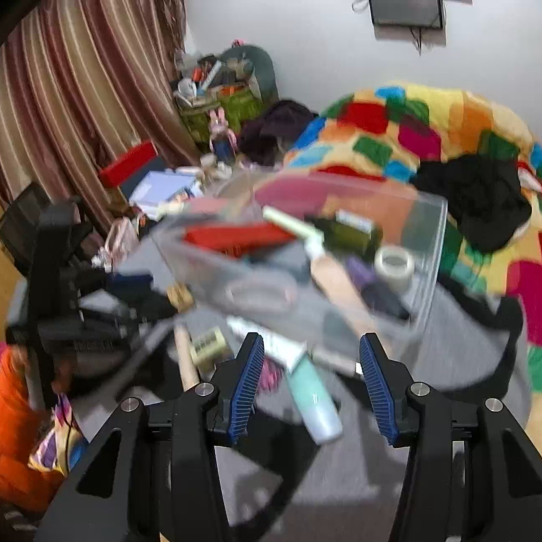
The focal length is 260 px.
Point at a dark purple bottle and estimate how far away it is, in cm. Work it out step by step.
Location: (375, 292)
Edges: (364, 301), (385, 282)
Apparent size = √((385 - 364)² + (301 - 282)²) = 28 px
Real size ≈ 2.5 cm
Distance from the camera = focal length · real size / apparent size = 260 · 2.5 / 28 = 23.2 cm
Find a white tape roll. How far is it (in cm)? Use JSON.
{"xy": [394, 262], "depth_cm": 24.0}
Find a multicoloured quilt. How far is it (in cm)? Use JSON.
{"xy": [377, 134], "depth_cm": 62.7}
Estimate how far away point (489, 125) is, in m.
0.514
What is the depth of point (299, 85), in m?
1.439
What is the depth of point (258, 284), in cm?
17.8
